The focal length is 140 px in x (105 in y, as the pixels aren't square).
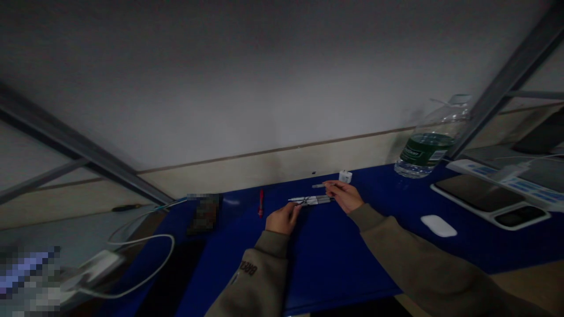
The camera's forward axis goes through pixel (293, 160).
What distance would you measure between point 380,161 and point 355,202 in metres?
0.332

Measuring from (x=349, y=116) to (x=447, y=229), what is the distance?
1.450ft

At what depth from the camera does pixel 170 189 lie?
533 millimetres

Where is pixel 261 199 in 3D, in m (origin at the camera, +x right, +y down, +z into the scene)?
(-0.112, 0.181, 0.499)

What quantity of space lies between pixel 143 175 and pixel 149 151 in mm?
153

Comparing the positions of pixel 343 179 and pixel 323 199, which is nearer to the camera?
pixel 323 199

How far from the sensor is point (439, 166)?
0.548 m

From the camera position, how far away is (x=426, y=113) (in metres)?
0.438

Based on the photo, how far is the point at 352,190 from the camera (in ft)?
1.261

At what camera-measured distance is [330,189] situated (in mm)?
380

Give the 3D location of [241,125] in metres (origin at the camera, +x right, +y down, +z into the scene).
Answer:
(-0.140, -0.125, 0.381)

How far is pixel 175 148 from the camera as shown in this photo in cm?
39.8

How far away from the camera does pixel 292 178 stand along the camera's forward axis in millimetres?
566

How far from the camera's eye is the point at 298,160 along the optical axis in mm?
519

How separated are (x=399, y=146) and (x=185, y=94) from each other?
707 mm

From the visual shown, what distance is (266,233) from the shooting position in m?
0.344

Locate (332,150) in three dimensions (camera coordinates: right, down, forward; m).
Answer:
(0.137, -0.046, 0.515)

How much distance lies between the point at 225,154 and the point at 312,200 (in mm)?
326

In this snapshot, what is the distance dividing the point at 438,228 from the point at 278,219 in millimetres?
372
